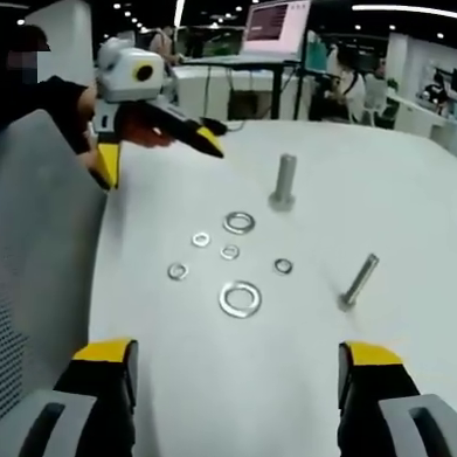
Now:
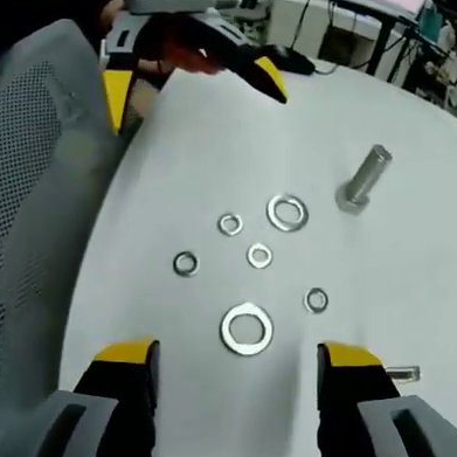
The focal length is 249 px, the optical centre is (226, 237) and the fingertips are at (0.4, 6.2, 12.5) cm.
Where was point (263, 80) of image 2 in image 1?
[204, 144]
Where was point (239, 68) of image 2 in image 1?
[185, 138]
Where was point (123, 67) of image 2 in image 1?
[110, 142]
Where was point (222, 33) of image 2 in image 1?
[170, 113]
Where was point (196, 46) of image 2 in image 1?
[152, 126]
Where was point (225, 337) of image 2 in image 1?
[225, 307]
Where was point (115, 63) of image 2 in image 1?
[103, 139]
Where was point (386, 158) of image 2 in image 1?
[293, 158]
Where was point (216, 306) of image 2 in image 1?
[211, 291]
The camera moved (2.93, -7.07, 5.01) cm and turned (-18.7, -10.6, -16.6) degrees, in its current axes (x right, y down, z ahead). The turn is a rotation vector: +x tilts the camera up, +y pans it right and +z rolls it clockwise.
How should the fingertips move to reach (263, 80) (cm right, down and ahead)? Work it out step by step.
Match in image 1: (204, 144)
Lens distortion: too large to triangulate
Estimated depth ≈ 18.4 cm
Right of the camera ≈ 3.3 cm
Down from the camera ≈ -13.7 cm
Offset = (right, down, depth) - fingertips = (3.3, -13.7, 18.4) - (0.4, 6.2, 12.5) = (2.9, -19.9, 5.9) cm
Is that point where the fingertips would close? no
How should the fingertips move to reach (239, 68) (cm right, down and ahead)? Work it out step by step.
Match in image 1: (185, 138)
Lens distortion: too large to triangulate
Estimated depth ≈ 18.8 cm
Right of the camera ≈ 1.2 cm
Down from the camera ≈ -15.3 cm
Offset = (right, down, depth) - fingertips = (1.2, -15.3, 18.8) - (0.4, 6.2, 12.5) = (0.8, -21.5, 6.3) cm
Is that point where the fingertips would close? no
